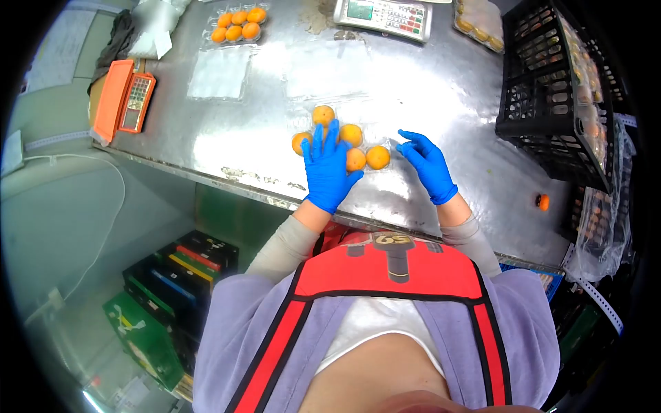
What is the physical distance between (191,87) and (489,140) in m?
0.841

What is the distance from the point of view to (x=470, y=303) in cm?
16.8

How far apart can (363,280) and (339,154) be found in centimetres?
24.6

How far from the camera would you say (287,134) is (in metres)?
0.481

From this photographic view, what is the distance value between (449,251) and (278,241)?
0.925 feet

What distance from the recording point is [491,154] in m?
0.410

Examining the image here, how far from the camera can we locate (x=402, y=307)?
192 mm

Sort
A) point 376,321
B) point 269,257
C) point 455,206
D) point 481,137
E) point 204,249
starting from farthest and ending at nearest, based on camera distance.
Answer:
1. point 204,249
2. point 481,137
3. point 269,257
4. point 455,206
5. point 376,321

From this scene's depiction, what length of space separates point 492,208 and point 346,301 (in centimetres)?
49.7

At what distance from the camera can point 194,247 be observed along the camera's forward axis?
4.101 feet

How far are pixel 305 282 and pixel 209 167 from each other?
465 mm

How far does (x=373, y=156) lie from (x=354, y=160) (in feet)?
0.131

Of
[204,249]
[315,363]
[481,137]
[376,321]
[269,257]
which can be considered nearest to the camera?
[315,363]

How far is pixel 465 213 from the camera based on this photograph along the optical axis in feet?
1.011

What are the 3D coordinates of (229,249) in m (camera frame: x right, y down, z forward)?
(-0.658, 0.333, 1.389)

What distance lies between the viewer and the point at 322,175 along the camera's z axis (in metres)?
0.393

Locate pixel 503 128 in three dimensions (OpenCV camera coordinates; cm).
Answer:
(47.5, -19.5, 37.7)

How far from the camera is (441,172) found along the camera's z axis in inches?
13.00

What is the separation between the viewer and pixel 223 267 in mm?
1228

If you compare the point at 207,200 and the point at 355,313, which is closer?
the point at 355,313

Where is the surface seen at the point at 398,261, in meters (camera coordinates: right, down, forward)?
(0.090, 0.069, 0.232)

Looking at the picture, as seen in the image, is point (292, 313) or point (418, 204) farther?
point (418, 204)

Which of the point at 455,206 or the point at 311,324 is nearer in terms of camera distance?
the point at 311,324
